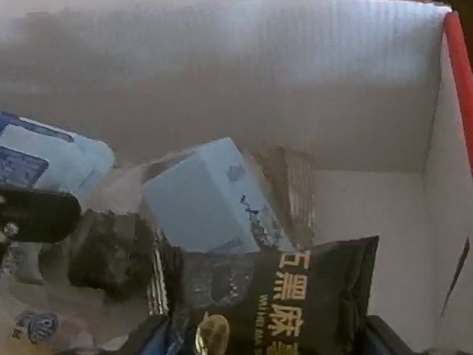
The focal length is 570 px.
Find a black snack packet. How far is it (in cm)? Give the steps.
Location: (273, 322)
Opposite edges: (170, 311), (363, 323)
Apparent span = sqrt((363 - 170)**2 + (323 - 311)**2) = 193 px
True span ~ 4.6 cm
Depth = focal length * true span / apparent span = 570 * 4.6 / 193 = 13.6 cm
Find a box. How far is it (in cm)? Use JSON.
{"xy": [365, 87], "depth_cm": 27.3}
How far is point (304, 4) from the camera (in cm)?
24.3
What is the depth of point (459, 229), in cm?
21.0
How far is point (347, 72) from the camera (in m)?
0.27
